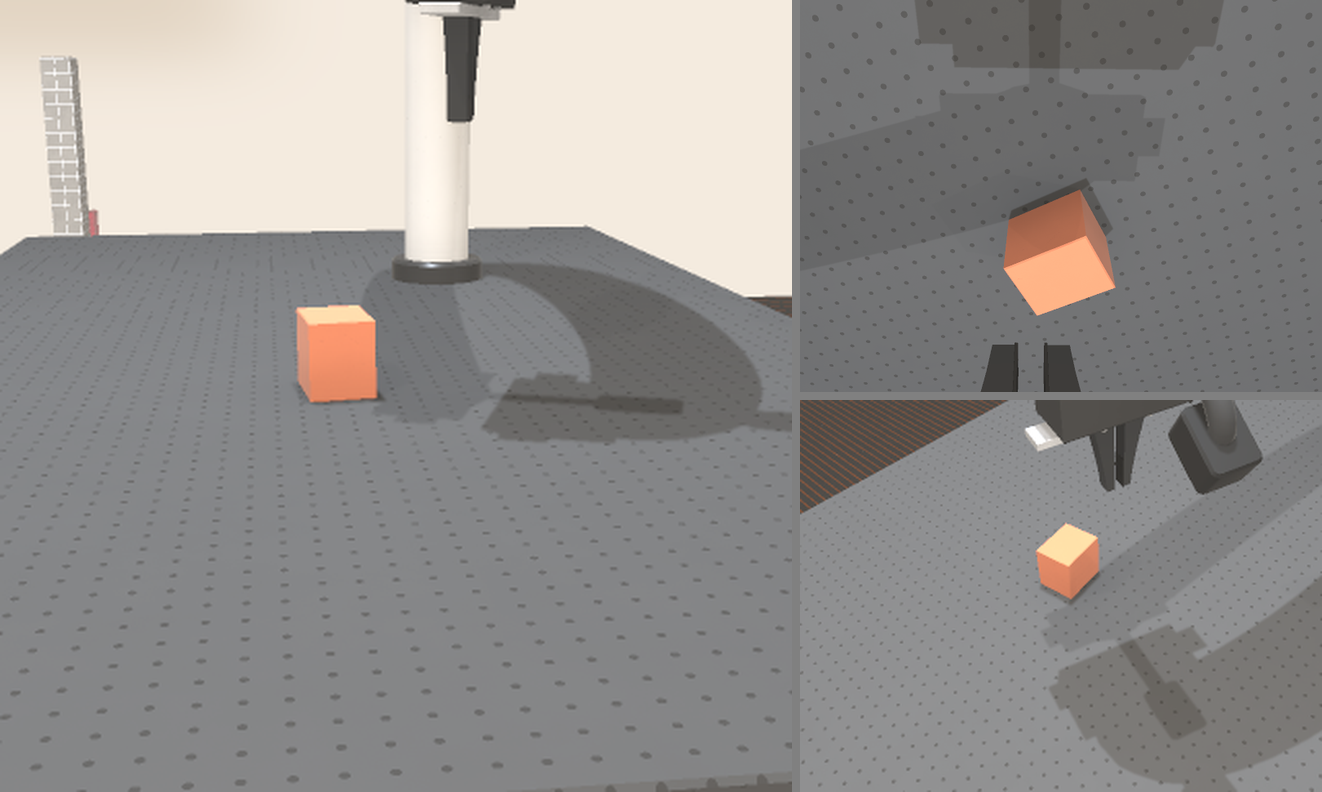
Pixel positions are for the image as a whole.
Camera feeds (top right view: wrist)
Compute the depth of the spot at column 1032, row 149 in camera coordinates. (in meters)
0.276
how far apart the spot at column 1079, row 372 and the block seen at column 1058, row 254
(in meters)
0.170
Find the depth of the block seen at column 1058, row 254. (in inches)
10.0
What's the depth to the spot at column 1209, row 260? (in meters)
0.325
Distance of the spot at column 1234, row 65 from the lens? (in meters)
0.255
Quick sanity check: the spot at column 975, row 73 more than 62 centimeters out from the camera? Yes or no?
no
